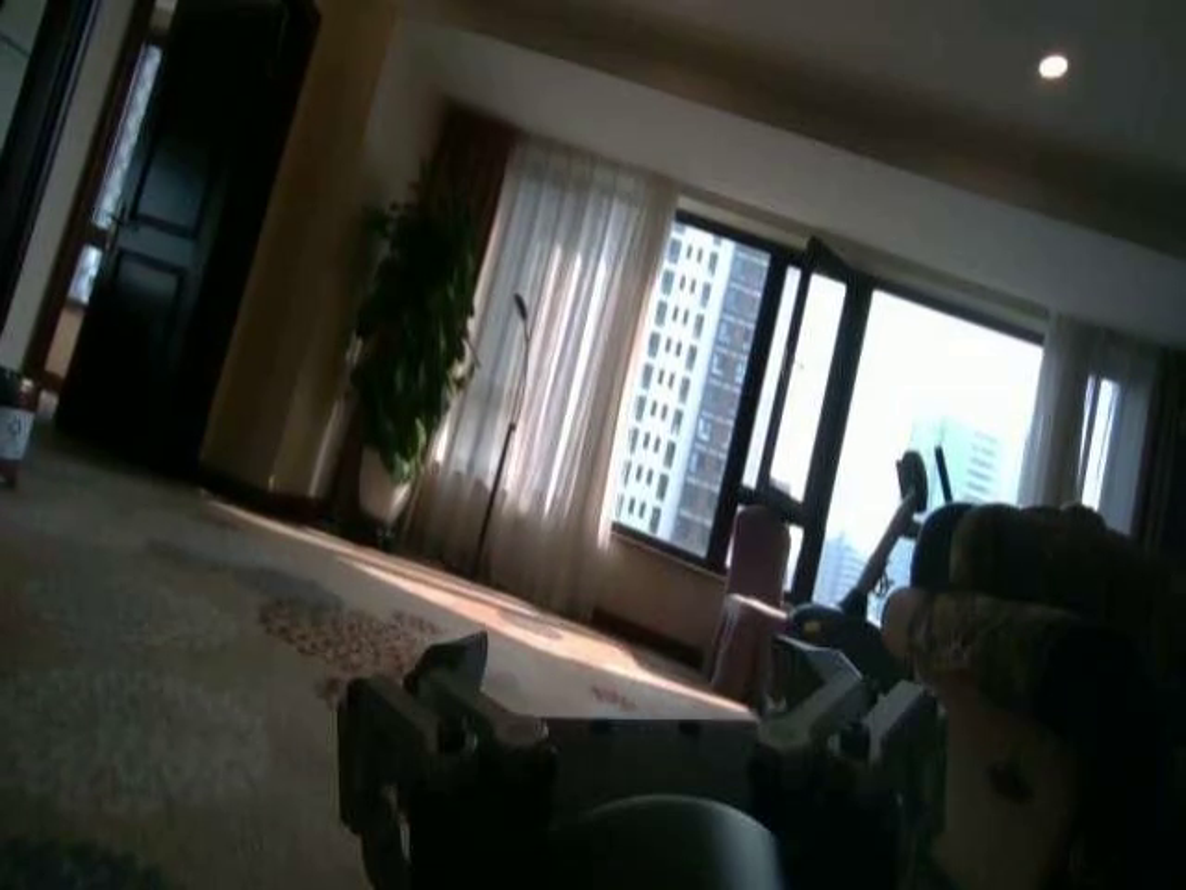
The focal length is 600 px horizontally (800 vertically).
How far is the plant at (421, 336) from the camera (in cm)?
332.2
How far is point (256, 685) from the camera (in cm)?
131.9
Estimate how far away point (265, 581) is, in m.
2.050
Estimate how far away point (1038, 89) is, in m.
2.620
